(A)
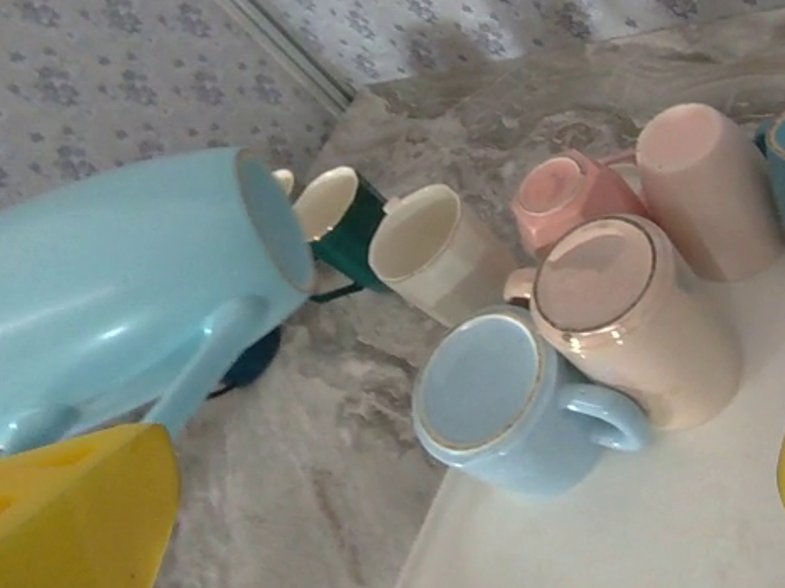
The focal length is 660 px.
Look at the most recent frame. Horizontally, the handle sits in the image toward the right.
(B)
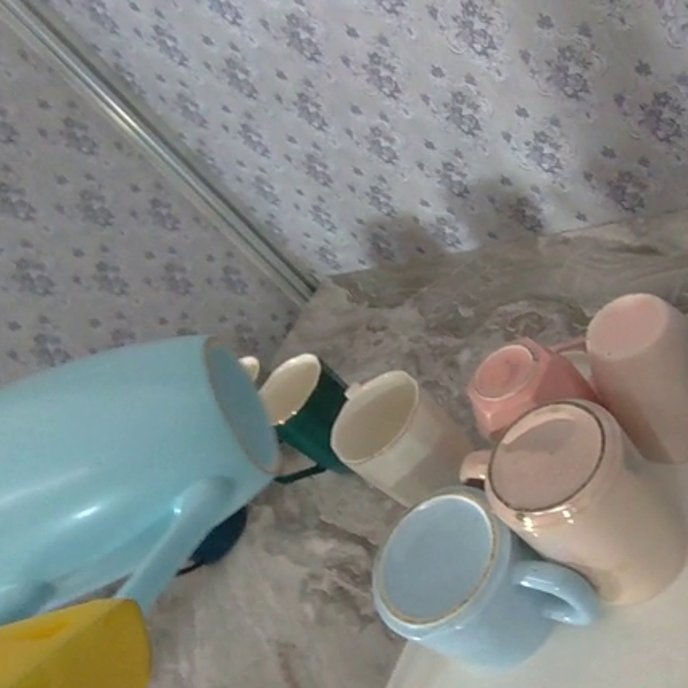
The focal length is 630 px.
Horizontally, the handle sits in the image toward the right.
